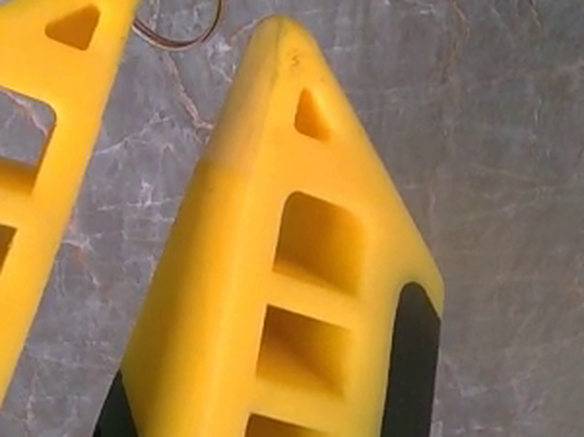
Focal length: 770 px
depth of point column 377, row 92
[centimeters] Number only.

28.6

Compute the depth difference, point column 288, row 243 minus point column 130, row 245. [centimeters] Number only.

-23.3

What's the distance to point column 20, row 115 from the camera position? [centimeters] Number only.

29.0

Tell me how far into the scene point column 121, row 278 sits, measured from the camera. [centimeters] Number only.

33.9

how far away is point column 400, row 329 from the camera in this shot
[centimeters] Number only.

8.7

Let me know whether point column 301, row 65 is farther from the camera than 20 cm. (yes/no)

no

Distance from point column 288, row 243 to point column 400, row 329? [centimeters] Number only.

1.8

